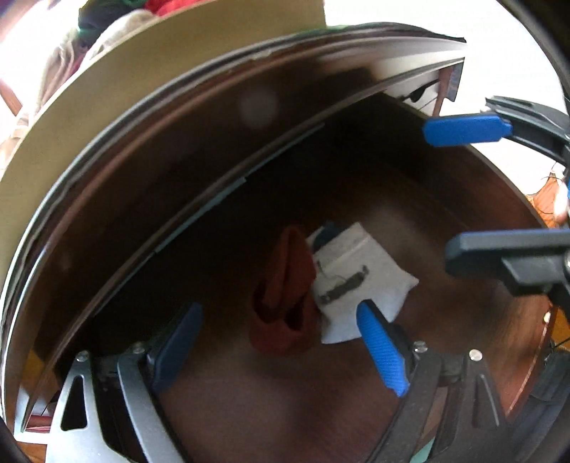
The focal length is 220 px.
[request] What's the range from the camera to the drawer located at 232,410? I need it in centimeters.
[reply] Depth: 11.6 cm.
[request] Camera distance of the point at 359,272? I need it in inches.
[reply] It's roughly 5.3 in from the lens.
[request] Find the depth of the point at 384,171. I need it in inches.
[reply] Maybe 6.8 in.
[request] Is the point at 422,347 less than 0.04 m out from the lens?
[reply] No.
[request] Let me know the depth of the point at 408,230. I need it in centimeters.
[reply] It's roughly 14.9 cm from the lens.
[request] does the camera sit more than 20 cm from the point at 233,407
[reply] No.
